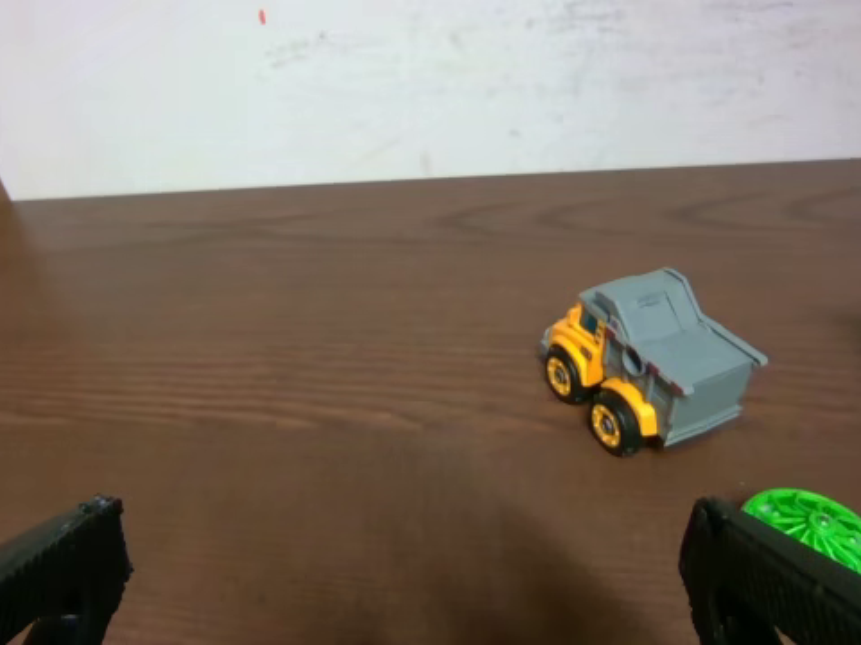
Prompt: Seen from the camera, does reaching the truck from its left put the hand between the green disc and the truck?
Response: no

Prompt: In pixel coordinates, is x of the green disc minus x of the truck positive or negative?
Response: positive

